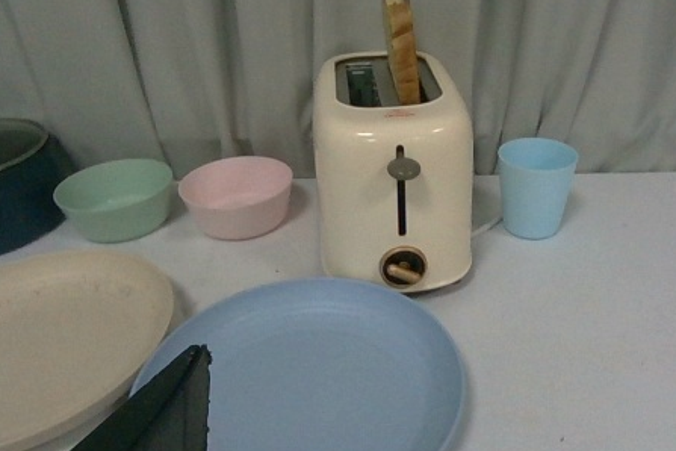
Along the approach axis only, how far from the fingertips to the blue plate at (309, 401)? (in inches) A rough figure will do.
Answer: 9
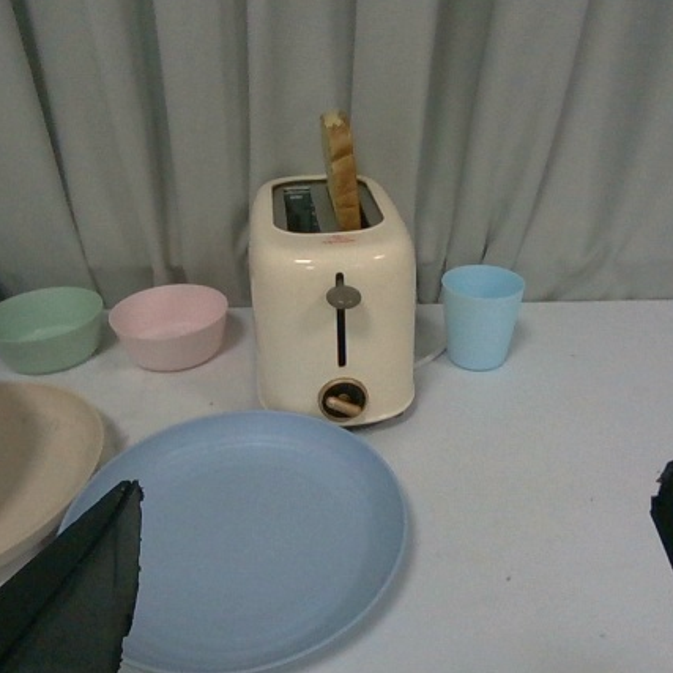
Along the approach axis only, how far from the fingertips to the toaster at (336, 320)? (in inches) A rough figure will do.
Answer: 13
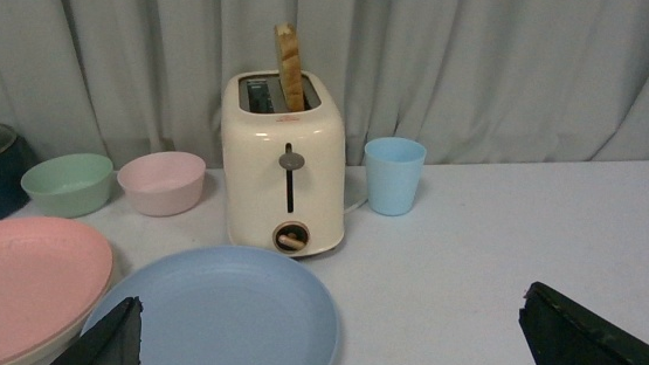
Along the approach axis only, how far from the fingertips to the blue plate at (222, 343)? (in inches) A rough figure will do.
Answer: 9
